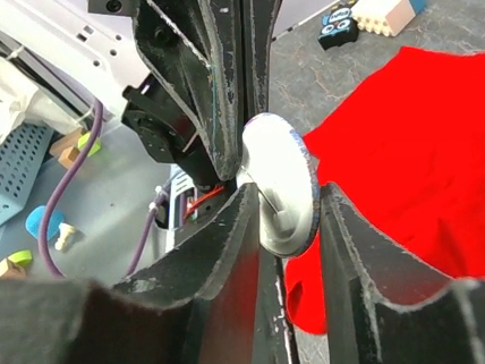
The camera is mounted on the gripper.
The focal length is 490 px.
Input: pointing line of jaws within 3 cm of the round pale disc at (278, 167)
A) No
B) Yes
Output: B)
